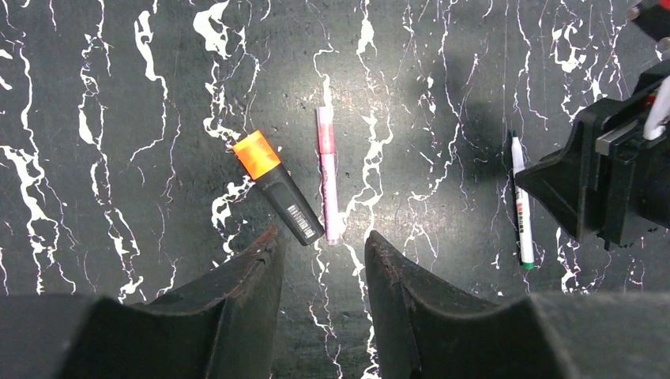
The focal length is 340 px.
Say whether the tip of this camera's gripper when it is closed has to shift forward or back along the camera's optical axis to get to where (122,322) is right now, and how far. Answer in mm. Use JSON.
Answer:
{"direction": "back", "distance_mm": 111}

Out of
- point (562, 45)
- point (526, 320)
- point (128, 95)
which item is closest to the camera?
point (526, 320)

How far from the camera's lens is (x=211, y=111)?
0.282 m

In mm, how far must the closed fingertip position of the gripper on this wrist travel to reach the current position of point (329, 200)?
148

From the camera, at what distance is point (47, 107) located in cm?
26.8

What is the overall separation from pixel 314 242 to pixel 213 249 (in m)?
0.090

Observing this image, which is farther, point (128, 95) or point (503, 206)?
point (503, 206)

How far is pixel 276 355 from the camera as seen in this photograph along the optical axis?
325mm

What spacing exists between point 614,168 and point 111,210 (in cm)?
35.6

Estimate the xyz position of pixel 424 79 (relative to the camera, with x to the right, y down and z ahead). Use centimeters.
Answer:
(8.3, -9.9, 29.6)

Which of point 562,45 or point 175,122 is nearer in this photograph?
point 175,122

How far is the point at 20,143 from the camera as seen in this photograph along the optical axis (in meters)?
0.270

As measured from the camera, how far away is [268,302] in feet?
0.349

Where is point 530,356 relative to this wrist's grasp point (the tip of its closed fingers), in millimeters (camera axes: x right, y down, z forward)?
(22, -2, -116)

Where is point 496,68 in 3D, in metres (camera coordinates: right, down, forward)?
(0.149, -0.111, 0.302)

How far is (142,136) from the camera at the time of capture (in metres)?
0.279

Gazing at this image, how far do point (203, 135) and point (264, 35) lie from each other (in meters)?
0.096

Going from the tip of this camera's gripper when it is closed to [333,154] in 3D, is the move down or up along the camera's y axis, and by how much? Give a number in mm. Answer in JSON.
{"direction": "up", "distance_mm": 50}

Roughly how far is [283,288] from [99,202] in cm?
17.3

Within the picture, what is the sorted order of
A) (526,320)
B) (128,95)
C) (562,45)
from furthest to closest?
(562,45), (128,95), (526,320)

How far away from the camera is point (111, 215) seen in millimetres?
287

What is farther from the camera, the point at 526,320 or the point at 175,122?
the point at 175,122

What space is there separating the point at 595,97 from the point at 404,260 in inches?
12.99

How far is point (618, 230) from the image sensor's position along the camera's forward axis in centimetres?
20.1

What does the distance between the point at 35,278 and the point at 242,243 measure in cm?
17.9

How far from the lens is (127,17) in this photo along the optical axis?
0.264m

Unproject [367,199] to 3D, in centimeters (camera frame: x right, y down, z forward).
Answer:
(3.5, 0.6, 30.9)
